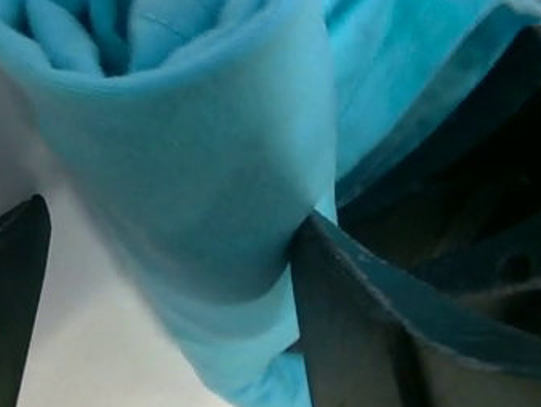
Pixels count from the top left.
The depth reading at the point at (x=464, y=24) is 186 mm.
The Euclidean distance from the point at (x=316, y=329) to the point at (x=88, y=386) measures 98 mm.
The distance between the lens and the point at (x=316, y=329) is 125 mm.
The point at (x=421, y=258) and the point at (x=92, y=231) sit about 121 mm from each other.
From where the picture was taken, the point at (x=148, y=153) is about 106 mm away.
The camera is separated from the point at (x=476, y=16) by 185 mm.
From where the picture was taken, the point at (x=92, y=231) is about 164 mm away.
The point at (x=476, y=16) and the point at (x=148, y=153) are 122 mm apart.
